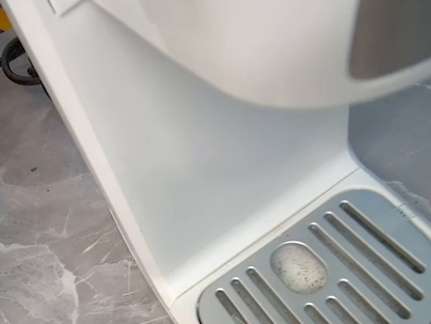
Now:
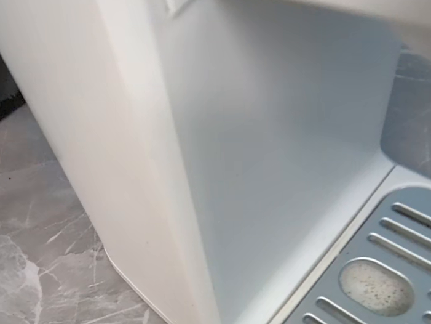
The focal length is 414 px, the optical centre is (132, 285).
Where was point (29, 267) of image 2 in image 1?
[66, 276]
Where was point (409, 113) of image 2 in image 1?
out of view
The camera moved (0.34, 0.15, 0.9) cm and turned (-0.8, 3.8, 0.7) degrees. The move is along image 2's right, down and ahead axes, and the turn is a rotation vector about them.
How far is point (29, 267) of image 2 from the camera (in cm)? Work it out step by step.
In image 1: (66, 276)
Lens distortion: small
Without the rotation = (66, 276) rotated by (0.8, -3.8, -0.7) degrees = (37, 271)
Disparity in x = 37 - 29 = 8 px, too small to triangulate
Depth by eye ~ 26.3 cm
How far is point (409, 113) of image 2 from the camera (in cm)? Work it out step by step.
In image 1: out of view, so can't triangulate
Depth by eye ~ 23.2 cm
